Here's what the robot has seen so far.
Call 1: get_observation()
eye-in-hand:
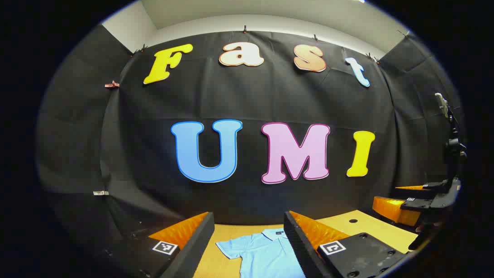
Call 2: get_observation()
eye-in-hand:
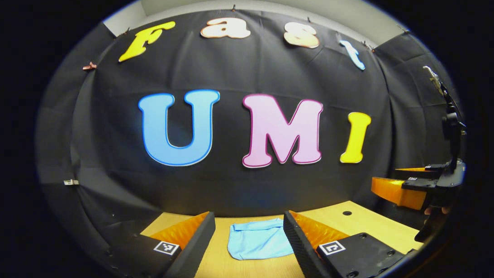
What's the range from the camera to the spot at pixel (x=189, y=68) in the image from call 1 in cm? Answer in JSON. {"estimate_cm": 64.8}
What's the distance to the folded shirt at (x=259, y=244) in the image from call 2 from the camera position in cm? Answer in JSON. {"estimate_cm": 40.5}
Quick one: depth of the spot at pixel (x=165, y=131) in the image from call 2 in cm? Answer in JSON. {"estimate_cm": 48.4}
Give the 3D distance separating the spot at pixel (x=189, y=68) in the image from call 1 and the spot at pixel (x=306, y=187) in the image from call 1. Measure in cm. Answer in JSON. {"estimate_cm": 92.1}
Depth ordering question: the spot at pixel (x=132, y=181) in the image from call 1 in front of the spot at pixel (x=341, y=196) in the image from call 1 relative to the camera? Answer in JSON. {"estimate": true}
